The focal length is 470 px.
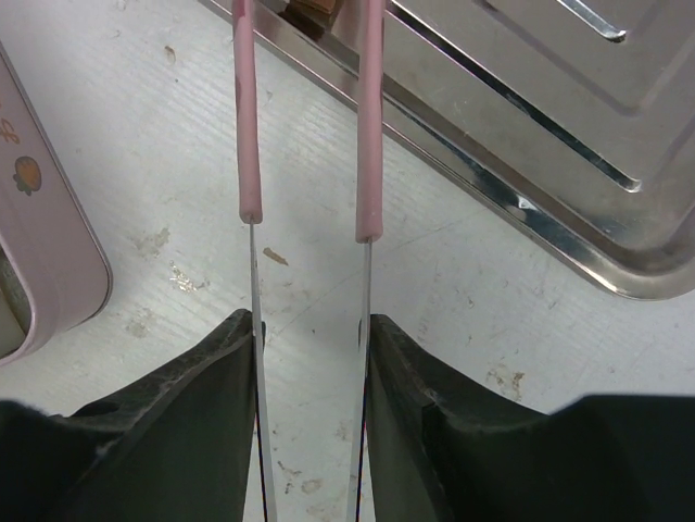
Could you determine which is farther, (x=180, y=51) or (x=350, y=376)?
(x=350, y=376)

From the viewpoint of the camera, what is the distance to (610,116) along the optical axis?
20.9 cm

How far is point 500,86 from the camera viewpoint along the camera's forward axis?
0.667 ft

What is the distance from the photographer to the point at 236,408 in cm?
10.2

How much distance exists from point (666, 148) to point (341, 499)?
218 mm

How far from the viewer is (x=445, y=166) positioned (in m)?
0.204

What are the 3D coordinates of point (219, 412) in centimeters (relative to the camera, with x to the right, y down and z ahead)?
(-2.3, 2.8, 8.5)

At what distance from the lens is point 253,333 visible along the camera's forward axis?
130 mm

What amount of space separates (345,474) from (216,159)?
15.9 centimetres

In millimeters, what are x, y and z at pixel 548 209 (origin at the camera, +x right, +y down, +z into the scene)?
(88, -23, 212)

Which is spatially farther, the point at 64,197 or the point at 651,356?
the point at 651,356

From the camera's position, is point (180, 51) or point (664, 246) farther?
point (664, 246)

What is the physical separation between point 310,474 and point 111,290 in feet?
0.416

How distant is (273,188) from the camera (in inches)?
8.04

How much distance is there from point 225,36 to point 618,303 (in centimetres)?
21.1

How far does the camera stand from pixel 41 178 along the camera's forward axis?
17.9cm

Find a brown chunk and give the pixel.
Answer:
[313, 10]

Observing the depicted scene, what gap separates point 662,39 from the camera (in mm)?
205
